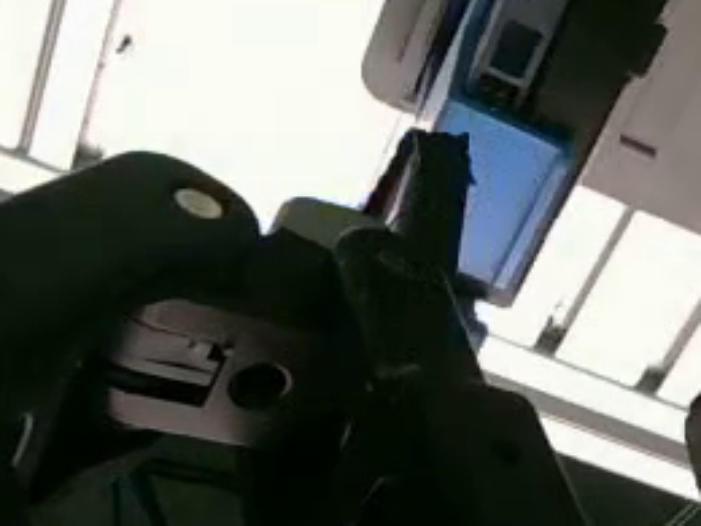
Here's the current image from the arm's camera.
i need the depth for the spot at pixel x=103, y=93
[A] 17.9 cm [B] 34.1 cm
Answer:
[B] 34.1 cm
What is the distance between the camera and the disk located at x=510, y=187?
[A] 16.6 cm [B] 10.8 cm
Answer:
[A] 16.6 cm
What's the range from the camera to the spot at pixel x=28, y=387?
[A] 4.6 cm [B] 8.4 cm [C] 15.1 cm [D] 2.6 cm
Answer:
[B] 8.4 cm
